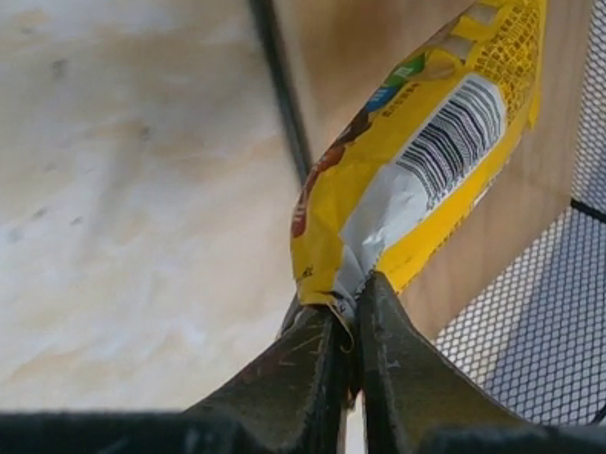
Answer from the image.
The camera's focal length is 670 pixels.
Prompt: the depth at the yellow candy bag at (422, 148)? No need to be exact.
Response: 0.14 metres

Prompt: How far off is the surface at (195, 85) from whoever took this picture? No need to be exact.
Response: 0.18 metres

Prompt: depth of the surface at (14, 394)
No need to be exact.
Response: 0.19 metres

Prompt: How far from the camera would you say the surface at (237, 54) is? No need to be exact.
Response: 0.18 metres

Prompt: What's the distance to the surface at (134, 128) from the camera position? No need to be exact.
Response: 0.17 metres

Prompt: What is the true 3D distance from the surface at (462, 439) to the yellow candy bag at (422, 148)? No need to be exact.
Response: 0.11 metres

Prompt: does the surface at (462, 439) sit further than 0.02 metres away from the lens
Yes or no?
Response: yes

